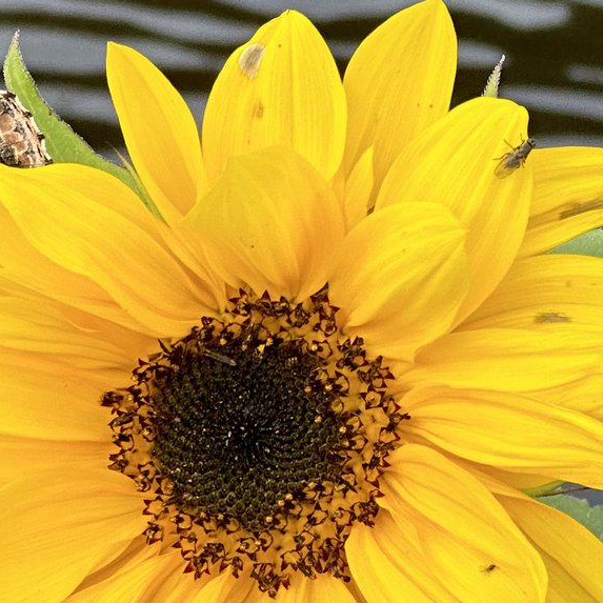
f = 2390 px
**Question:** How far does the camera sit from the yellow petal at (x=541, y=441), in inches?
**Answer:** I'd say 11.9 inches.

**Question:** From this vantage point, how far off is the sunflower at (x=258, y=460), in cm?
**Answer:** Approximately 33.5 centimetres.

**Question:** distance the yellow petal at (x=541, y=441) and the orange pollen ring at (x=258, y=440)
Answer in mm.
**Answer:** About 47 millimetres.

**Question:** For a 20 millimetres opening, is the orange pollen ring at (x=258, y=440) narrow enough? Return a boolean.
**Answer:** false

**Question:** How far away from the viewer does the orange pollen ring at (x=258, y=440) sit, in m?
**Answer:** 0.334 metres or so.

